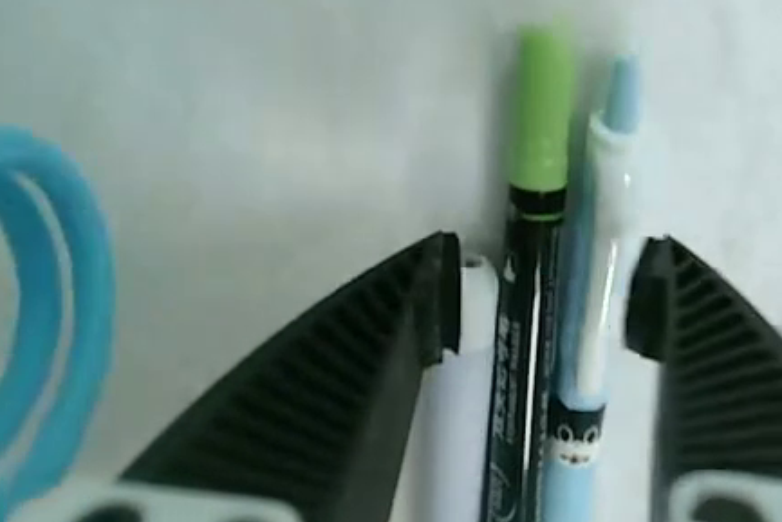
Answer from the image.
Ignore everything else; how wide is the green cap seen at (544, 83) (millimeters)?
10 millimeters

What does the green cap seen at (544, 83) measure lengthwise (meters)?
0.030 meters

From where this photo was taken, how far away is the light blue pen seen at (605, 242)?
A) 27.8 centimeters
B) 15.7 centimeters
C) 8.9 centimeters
B

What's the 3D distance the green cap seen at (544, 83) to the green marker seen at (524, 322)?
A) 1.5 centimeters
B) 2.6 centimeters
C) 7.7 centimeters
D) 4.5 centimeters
D

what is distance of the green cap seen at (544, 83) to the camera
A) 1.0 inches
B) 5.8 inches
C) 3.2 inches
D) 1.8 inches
B

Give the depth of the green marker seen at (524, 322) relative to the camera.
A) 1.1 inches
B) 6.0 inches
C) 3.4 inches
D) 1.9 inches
B

